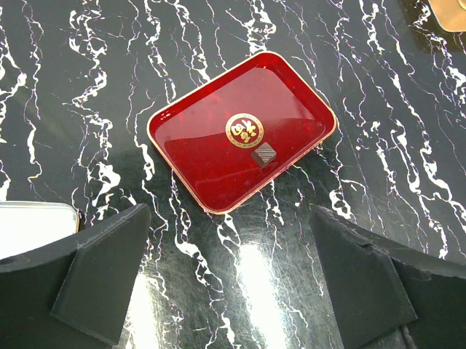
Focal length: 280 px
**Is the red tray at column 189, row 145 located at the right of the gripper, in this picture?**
No.

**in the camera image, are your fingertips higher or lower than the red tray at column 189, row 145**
The fingertips are lower in the camera image.

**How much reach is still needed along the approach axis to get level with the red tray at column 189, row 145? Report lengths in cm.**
Close to 20.7 centimeters.

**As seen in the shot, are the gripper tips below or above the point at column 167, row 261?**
The gripper tips appear above the point at column 167, row 261 in the shot.

